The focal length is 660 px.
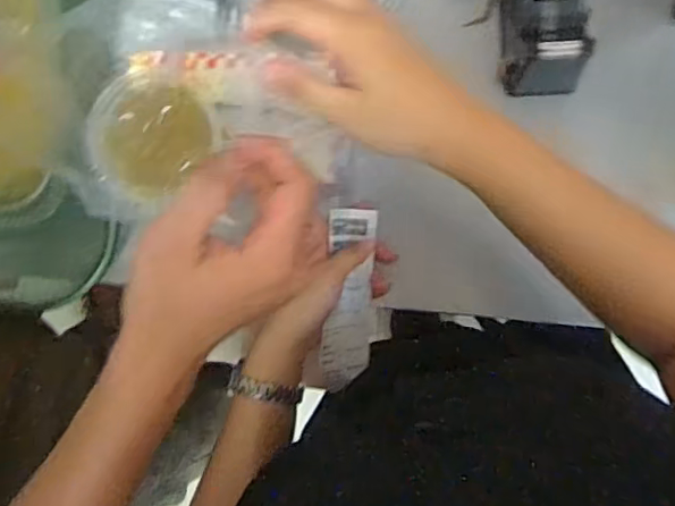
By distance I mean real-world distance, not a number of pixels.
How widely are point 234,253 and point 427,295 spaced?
0.32m

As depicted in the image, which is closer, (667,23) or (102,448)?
(102,448)

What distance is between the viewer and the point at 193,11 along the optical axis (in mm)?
459

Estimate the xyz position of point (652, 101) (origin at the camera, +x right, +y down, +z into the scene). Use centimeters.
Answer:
(28.2, -13.5, 57.8)

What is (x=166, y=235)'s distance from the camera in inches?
12.38

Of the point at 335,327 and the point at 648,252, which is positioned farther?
the point at 335,327

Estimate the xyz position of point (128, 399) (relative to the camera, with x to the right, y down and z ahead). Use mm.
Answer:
(-106, 75, 340)

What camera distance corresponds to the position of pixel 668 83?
57.3cm

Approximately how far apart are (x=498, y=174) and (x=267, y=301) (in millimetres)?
149

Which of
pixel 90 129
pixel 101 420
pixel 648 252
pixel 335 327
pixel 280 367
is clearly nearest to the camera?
pixel 101 420

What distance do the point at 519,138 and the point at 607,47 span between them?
301 millimetres

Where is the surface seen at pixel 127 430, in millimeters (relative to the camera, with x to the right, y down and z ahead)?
(-108, 92, 345)

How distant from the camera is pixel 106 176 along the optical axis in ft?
1.49

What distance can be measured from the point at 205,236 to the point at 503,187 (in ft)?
0.56

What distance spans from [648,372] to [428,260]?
24.9 cm

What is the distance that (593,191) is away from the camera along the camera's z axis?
1.225ft

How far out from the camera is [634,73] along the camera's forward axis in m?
0.59

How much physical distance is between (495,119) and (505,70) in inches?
8.88

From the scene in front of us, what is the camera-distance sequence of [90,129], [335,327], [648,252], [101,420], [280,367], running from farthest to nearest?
1. [335,327]
2. [280,367]
3. [90,129]
4. [648,252]
5. [101,420]

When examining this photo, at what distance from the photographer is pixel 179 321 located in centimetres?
32.8

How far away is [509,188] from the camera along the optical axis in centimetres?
37.5

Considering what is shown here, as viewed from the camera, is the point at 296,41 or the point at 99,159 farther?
the point at 99,159

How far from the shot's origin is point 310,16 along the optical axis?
0.34 metres
